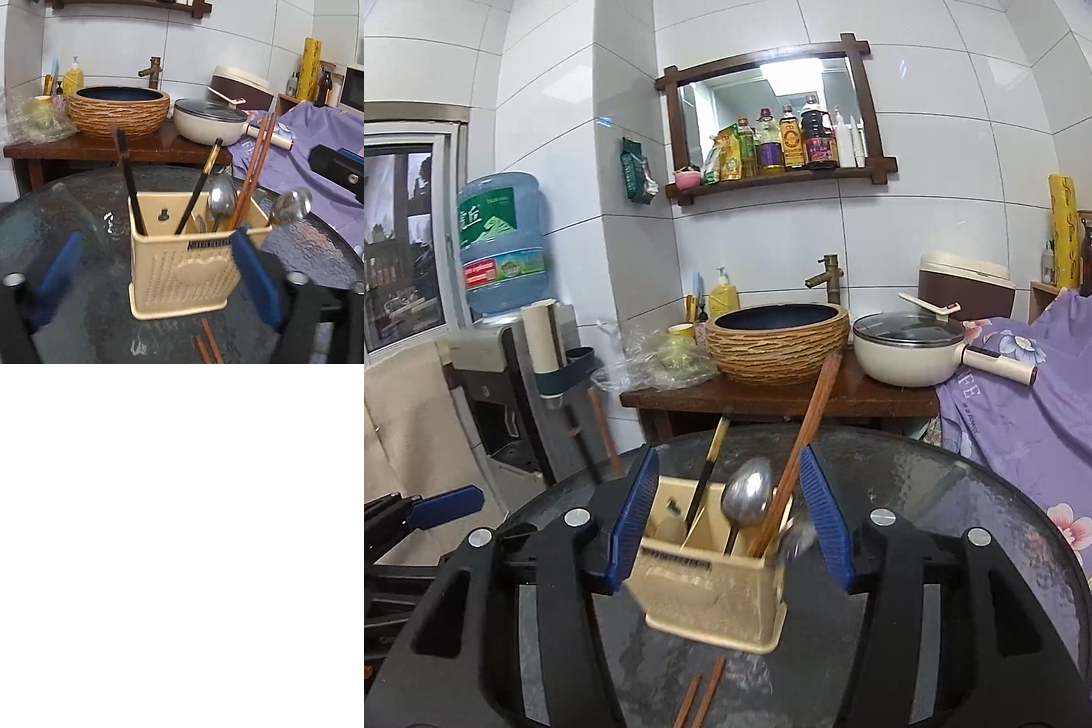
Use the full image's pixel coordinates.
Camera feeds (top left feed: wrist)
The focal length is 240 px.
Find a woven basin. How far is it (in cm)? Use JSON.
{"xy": [118, 117], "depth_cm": 73.8}
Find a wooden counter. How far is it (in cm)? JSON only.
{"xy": [79, 150], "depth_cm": 73.1}
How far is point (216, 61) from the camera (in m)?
1.113
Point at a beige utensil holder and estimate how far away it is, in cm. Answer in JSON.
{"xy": [181, 261], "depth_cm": 21.6}
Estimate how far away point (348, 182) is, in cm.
10.7
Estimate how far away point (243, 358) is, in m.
0.213
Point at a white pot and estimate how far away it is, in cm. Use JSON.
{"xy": [210, 125], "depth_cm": 77.8}
